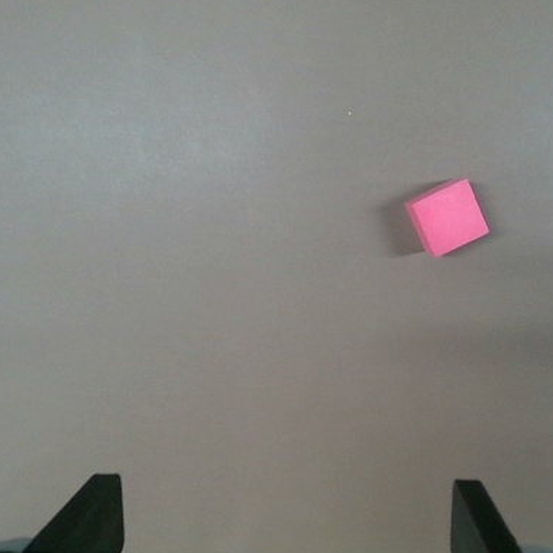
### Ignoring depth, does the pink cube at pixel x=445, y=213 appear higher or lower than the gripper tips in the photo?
higher

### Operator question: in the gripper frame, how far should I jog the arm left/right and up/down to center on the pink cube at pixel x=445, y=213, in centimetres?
right: 13.1 centimetres, then up: 11.2 centimetres

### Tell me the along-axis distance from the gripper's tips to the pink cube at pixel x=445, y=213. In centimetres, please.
40.3 centimetres

